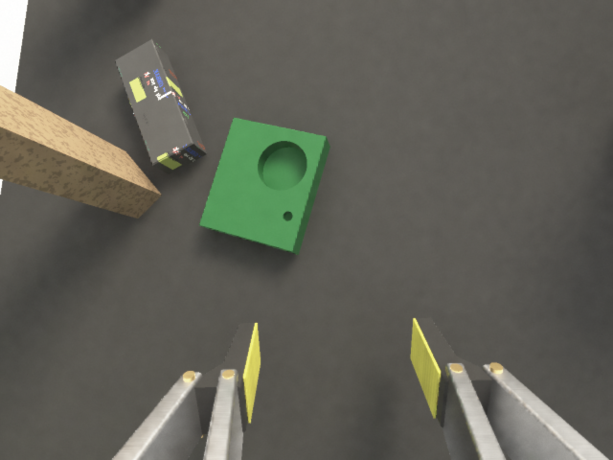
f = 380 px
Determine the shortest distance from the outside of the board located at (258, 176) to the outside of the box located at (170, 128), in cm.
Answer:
2 cm
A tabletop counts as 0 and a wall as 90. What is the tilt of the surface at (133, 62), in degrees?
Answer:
0°
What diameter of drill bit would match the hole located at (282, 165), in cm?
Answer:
3 cm
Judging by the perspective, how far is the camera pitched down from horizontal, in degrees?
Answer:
75°
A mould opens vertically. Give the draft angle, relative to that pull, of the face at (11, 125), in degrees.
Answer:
0°
